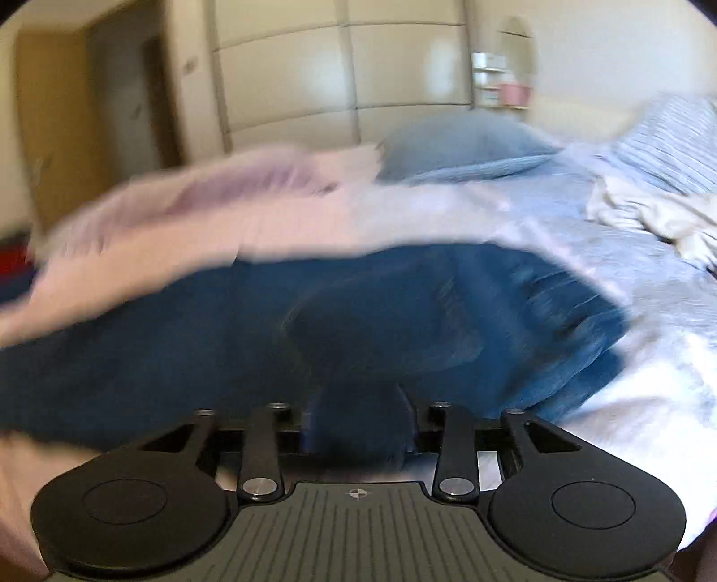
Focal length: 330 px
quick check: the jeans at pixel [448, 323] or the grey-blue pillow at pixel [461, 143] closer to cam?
The closer one is the jeans.
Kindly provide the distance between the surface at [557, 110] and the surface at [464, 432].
I get 150.1 centimetres.
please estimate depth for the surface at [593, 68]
It's about 82.0 centimetres away.
